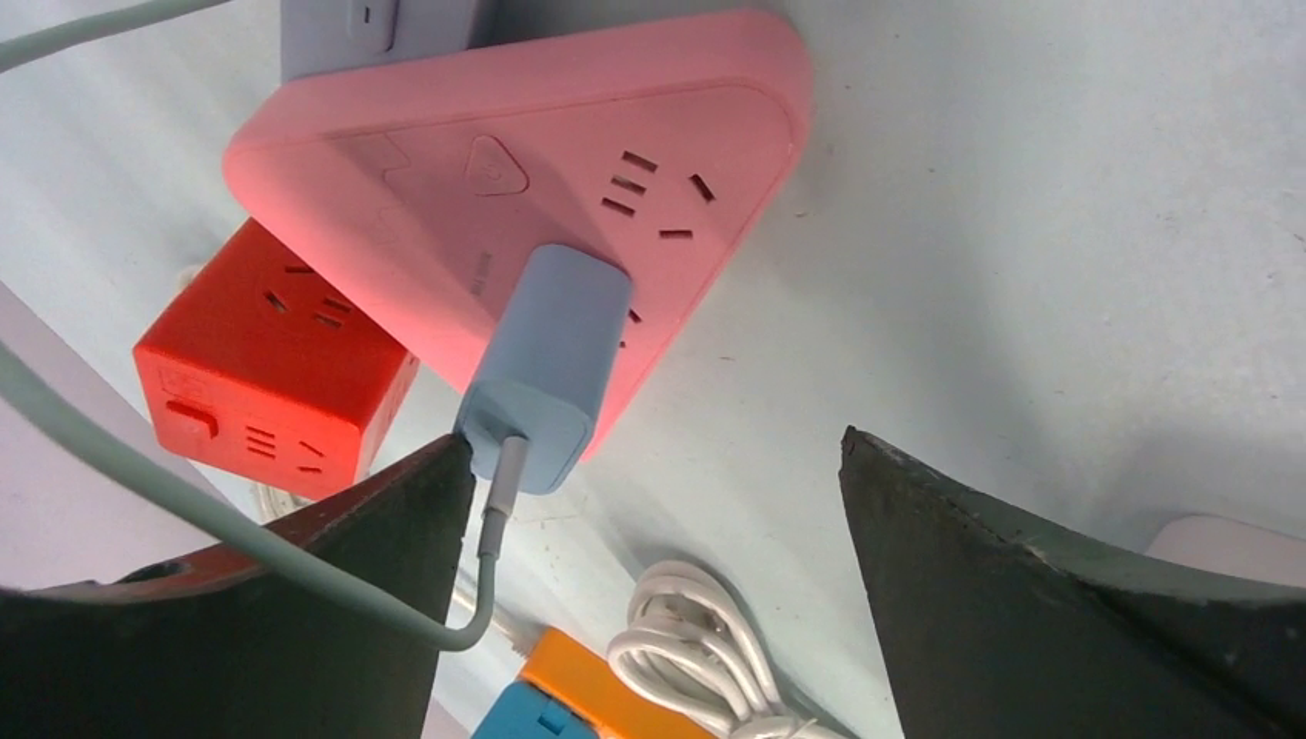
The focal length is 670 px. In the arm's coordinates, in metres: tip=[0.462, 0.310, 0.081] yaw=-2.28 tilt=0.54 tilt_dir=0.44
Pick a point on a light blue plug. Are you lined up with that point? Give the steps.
Light blue plug: pixel (536, 388)
Going straight down, the gripper lands at: (761, 312)
Gap right in the picture ≈ -0.017 m
Gap up in the picture ≈ 0.022 m, after correcting for the viewing angle (in raw pixels, the point is below the landing spot)
Picture right, in the arm's axes = (cos(yaw), sin(yaw)) = (cos(-2.28), sin(-2.28)) = (-0.651, -0.759)
Picture up, in the arm's axes = (-sin(yaw), cos(yaw)) = (0.759, -0.651)
Move = gap right · picture right + gap up · picture up = -0.017 · (-0.651, -0.759) + 0.022 · (0.759, -0.651) = (0.028, -0.001) m
Target = tip + move = (0.462, 0.310) + (0.028, -0.001) = (0.490, 0.309) m
Distance to move = √(0.028² + (-0.001)²) = 0.028 m
Lined up (within 0.02 m)? 0.028 ≥ 0.02, so no
